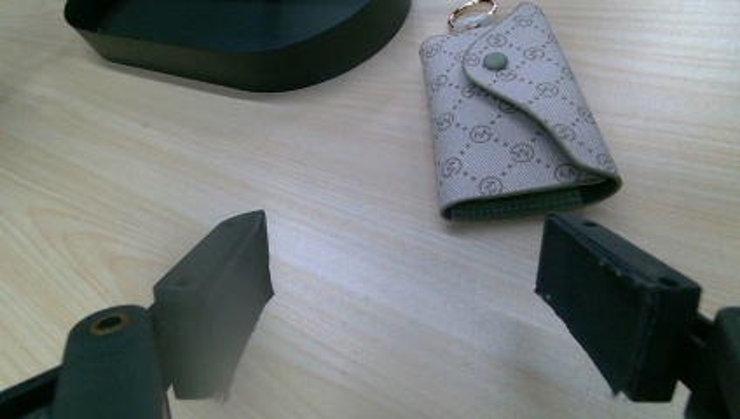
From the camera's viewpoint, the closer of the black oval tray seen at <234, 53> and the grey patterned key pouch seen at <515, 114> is the grey patterned key pouch.
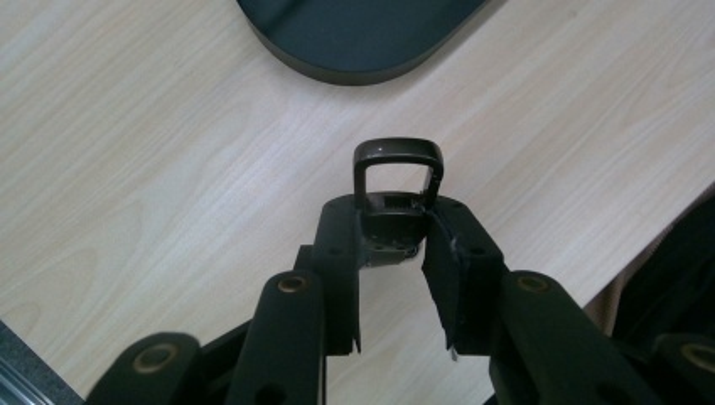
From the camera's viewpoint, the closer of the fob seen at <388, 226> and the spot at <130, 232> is the fob seen at <388, 226>.
